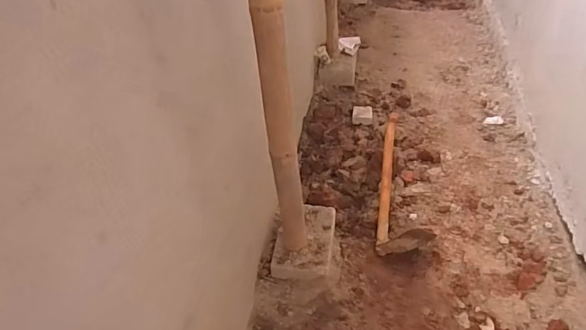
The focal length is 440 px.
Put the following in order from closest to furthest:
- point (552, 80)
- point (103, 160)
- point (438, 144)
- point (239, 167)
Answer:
point (103, 160) < point (239, 167) < point (552, 80) < point (438, 144)

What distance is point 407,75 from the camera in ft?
8.897

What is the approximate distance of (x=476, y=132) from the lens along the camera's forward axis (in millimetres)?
2249

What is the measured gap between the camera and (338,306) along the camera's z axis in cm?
160.2

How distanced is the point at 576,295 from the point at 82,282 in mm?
1606

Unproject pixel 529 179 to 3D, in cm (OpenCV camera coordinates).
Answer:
(105.8, 6.5, 196.3)

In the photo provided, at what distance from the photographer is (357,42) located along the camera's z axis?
2653mm

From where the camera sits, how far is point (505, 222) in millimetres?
1800

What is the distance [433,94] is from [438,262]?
3.902 feet

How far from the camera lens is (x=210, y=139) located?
1.033 meters

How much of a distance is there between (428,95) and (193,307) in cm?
193.7

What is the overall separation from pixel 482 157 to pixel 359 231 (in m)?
0.742

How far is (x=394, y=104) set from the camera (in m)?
2.411

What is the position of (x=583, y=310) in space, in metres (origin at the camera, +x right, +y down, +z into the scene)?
(0.982, 0.492, 1.486)

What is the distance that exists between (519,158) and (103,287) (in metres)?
1.944

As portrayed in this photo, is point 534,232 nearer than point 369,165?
Yes

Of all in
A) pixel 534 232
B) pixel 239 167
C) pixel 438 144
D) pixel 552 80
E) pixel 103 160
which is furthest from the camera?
pixel 438 144

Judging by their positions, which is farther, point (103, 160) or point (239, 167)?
point (239, 167)

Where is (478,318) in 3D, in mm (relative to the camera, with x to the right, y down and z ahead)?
(646, 534, 1527)

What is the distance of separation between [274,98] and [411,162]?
3.579ft

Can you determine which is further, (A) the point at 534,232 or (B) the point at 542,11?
(B) the point at 542,11

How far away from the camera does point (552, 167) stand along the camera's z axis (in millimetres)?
1857

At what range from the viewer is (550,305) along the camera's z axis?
1536 mm
